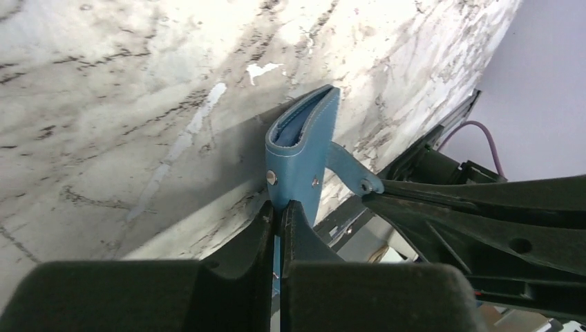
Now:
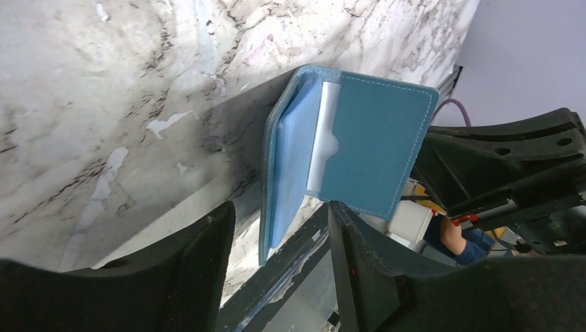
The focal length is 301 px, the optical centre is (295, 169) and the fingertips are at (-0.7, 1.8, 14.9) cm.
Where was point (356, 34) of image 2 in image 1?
[416, 30]
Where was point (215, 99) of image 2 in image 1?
[302, 59]
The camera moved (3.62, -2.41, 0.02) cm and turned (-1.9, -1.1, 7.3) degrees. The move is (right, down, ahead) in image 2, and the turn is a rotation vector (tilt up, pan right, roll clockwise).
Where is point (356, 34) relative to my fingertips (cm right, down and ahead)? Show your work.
In image 1: (416, 30)
Lens distortion: small
Without the rotation = (416, 30) rotated by (1.9, 1.1, -7.3) degrees = (405, 2)
Parallax in x = 405 − 356 = 49 px
Pixels from centre = 405 − 295 = 110 px
Depth = (focal length × move right − pixels from centre × move ahead) ÷ parallax = (301 × 3.62 − 110 × 0.02) ÷ 49 = (1089.62 − 2.2) ÷ 49 = 1087.42 ÷ 49 = 22.2 cm
Right of the camera = (x − centre x) × depth ÷ focal length = (356 − 295) × 22.2 ÷ 301 = 4.5 cm
Down from the camera = (y − centre y) × depth ÷ focal length = (34 − 169) × 22.2 ÷ 301 = -10.0 cm
Offset = (right, down, depth) − fingertips = (4.5, -10.0, 22.2) − (-0.7, 1.8, 14.9) = (5.2, -11.8, 7.3) cm
Would closing now pinch that exact spot? no
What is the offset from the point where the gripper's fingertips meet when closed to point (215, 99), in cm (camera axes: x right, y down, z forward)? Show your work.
In image 1: (302, 59)
Lens distortion: small
Without the rotation = (302, 59) rotated by (1.9, 1.1, -7.3) degrees = (293, 47)
Parallax in x = 293 − 215 = 78 px
Pixels from centre = 293 − 295 = -2 px
Depth = (focal length × move right − pixels from centre × move ahead) ÷ parallax = (301 × 3.62 − (-2) × 0.02) ÷ 78 = (1089.62 − (-0.04)) ÷ 78 = 1089.66 ÷ 78 = 14.0 cm
Right of the camera = (x − centre x) × depth ÷ focal length = (215 − 295) × 14.0 ÷ 301 = -3.7 cm
Down from the camera = (y − centre y) × depth ÷ focal length = (99 − 169) × 14.0 ÷ 301 = -3.3 cm
Offset = (right, down, depth) − fingertips = (-3.7, -3.3, 14.0) − (-0.7, 1.8, 14.9) = (-3.0, -5.1, -0.9) cm
Would closing now pinch that exact spot? no
